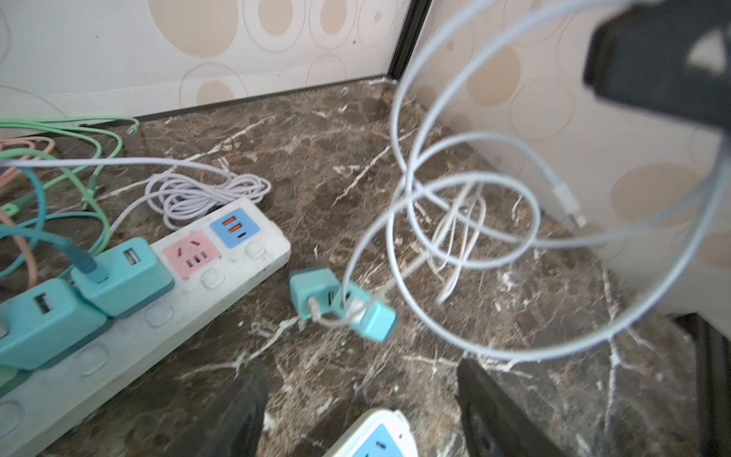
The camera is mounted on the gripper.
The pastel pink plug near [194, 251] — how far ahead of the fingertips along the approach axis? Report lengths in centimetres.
13.2 centimetres

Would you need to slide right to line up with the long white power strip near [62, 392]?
no

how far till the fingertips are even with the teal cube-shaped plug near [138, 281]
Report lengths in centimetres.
7.5 centimetres

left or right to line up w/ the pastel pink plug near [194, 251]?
left

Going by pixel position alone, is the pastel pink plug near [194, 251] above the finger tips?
yes

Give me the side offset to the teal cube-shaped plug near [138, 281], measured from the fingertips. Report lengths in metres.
0.151 metres to the left

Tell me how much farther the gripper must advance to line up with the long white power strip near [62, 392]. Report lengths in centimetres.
3.6 centimetres

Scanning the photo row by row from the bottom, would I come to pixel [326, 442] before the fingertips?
yes

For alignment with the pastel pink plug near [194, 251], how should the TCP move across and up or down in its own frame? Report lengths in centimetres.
15.0 centimetres to the left, then 3.2 centimetres down

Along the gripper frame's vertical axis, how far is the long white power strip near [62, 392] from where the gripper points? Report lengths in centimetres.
7.0 centimetres down

